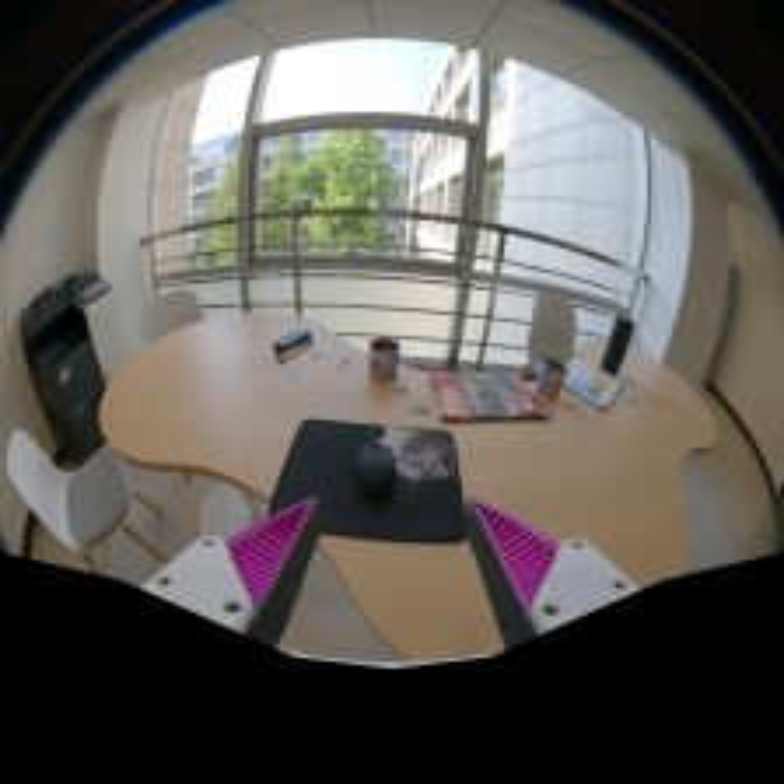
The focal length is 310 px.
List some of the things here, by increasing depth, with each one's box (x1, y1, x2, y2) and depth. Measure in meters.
black mouse pad: [270, 420, 466, 542]; 0.450 m
black computer mouse: [357, 441, 396, 497]; 0.452 m
mug: [536, 360, 567, 399]; 0.711 m
mug: [368, 336, 399, 382]; 0.711 m
red magazine: [427, 368, 550, 420]; 0.716 m
black cylindrical bottle: [602, 315, 634, 374]; 0.831 m
white booklet: [564, 357, 623, 410]; 0.842 m
white chair: [200, 483, 270, 539]; 1.185 m
white chair: [144, 290, 203, 343]; 1.219 m
white chair: [528, 290, 574, 364]; 1.564 m

